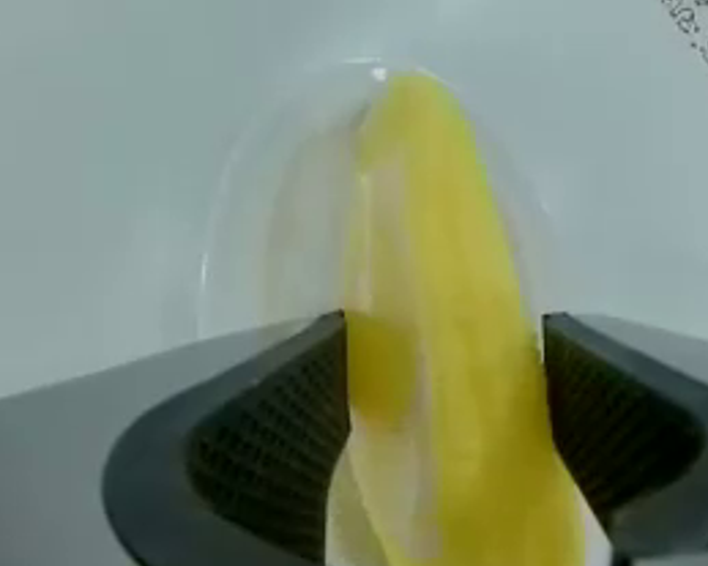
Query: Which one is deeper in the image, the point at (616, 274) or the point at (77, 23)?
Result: The point at (616, 274).
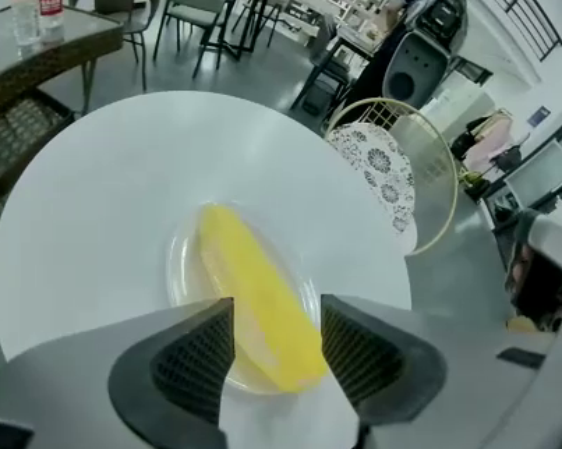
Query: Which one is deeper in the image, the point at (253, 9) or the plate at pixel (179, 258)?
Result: The point at (253, 9).
